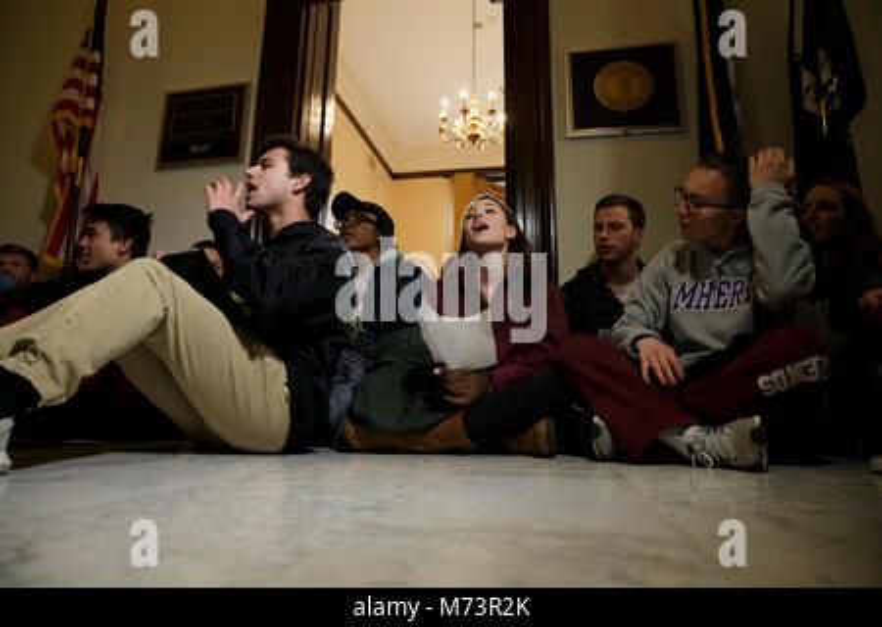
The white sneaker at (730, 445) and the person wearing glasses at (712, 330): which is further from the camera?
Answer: The person wearing glasses.
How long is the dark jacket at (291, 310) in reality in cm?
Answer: 71 centimetres.
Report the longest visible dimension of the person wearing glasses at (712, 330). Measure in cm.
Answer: 91 centimetres.
